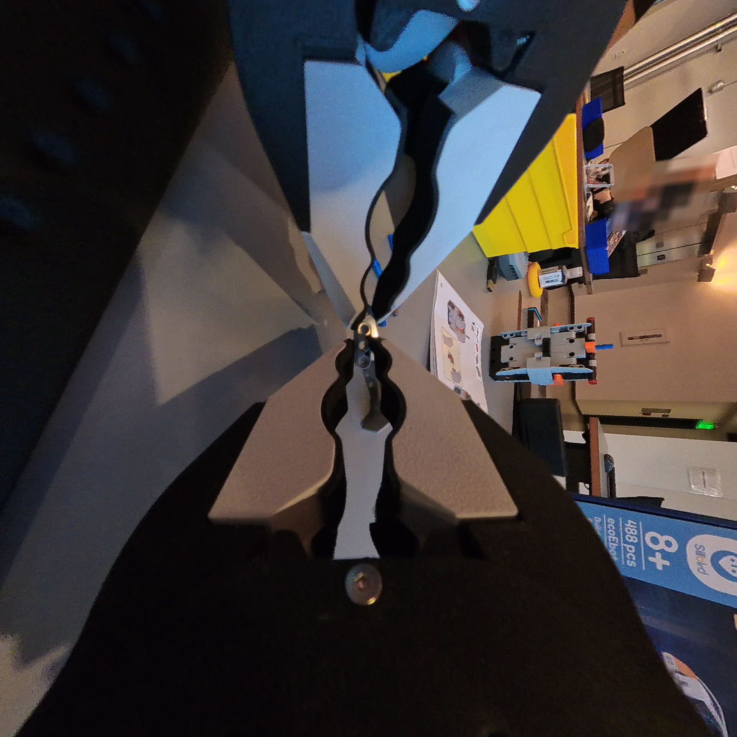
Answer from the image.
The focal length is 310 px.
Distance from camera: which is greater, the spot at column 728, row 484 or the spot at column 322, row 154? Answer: spot at column 728, row 484
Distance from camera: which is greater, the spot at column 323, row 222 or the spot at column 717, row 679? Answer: spot at column 717, row 679
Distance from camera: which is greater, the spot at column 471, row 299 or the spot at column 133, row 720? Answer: spot at column 471, row 299
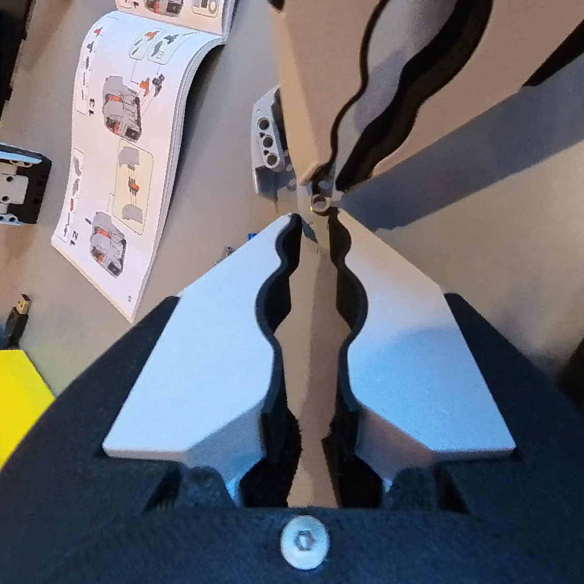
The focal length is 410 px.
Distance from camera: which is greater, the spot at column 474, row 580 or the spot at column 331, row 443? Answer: spot at column 331, row 443
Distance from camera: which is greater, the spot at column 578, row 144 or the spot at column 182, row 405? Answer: spot at column 578, row 144
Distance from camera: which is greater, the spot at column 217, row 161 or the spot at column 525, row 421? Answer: spot at column 217, row 161
